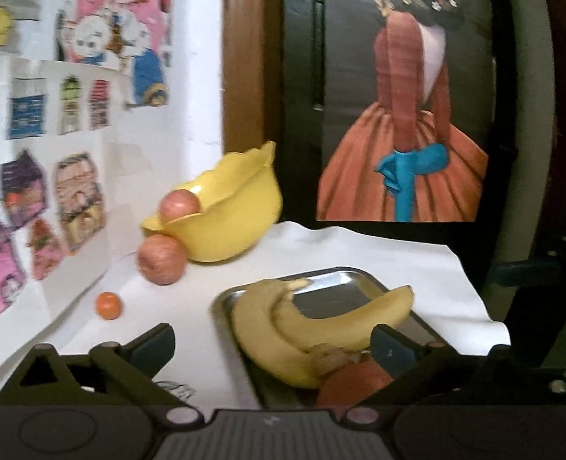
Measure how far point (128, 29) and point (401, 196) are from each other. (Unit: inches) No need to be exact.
32 inches
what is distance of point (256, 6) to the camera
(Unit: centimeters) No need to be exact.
46 centimeters
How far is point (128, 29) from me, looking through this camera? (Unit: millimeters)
317 millimeters
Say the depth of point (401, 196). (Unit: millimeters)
869 millimeters
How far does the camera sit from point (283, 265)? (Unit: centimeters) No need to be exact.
45 centimeters
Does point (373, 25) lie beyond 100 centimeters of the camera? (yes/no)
No
